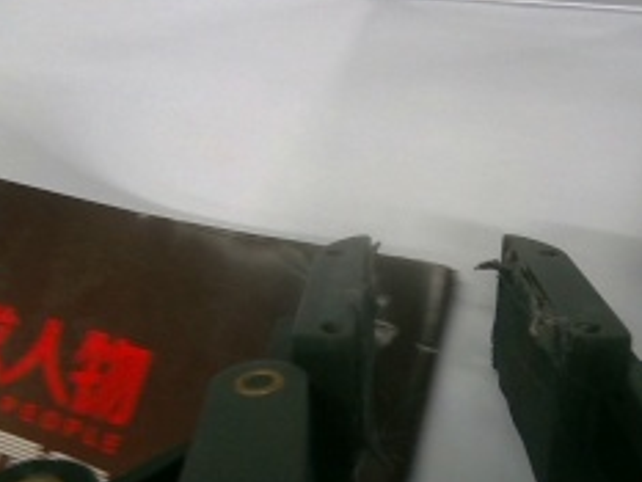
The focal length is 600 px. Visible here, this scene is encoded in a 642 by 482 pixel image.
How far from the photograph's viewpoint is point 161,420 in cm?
12.7

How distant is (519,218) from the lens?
0.113 m

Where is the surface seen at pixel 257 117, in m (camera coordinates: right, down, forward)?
(-0.015, -0.031, 0.150)

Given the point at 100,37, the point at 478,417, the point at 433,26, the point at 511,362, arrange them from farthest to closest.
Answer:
the point at 100,37 > the point at 433,26 > the point at 478,417 > the point at 511,362

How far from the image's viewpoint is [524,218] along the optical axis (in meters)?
0.113

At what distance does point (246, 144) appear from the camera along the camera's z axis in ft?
0.488

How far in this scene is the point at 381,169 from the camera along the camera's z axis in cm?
13.0

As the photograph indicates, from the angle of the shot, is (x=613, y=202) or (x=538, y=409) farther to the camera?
(x=613, y=202)

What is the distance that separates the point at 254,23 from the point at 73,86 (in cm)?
6.1

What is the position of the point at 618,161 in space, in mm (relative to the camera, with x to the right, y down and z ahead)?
(57, -15, 109)

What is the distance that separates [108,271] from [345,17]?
8.4 cm

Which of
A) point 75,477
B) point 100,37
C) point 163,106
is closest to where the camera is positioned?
point 75,477

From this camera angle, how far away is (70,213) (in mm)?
159

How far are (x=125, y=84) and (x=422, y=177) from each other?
0.096 meters

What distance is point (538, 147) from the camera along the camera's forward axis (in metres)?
0.117

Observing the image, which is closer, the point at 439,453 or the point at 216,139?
the point at 439,453

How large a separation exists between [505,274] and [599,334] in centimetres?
2.5

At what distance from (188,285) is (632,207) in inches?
3.66

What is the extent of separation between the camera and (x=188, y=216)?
0.148m

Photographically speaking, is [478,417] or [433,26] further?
[433,26]

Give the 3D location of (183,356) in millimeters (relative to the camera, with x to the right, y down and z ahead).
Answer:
(-29, 25, 130)

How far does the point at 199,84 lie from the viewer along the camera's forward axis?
163 mm
